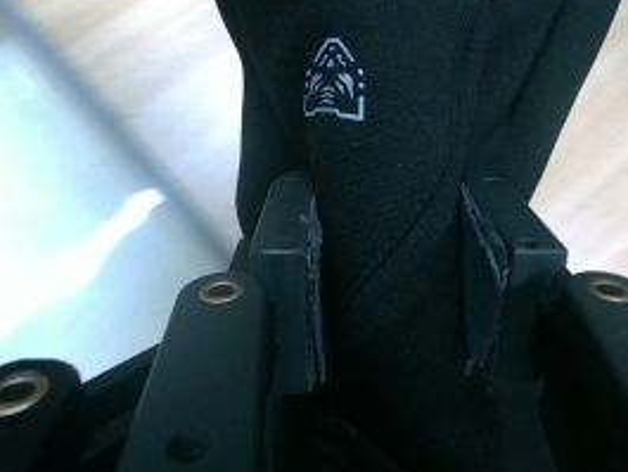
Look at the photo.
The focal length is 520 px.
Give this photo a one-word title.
Fabric
Please determine how far apart the surface at x=79, y=150 and the surface at x=24, y=292 are. (Unit: meters) Answer in a sentence.
The distance is about 0.075 metres.
How far does the point located at x=406, y=67 lie from the point of view of this shot? (Unit: meters) Tell me briefly.
0.088 metres, roughly.
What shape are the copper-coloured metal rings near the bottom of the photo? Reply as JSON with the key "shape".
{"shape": "round"}
Tell me how far it is between the surface at x=337, y=126 and the point located at x=406, y=67. (Unit: meters) Answer in a sentence.
It comes to 0.016 metres.
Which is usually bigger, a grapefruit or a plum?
A grapefruit is usually bigger than a plum.
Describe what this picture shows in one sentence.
A black fabric item with a small pale logo sits between the two dark jaws of a gripper, with a bright, light-coloured surface behind it.
At what distance from the camera does the surface at x=174, y=186 appear? (Unit: meters) Answer in a sentence.
The surface at x=174, y=186 sits about 0.271 metres away.
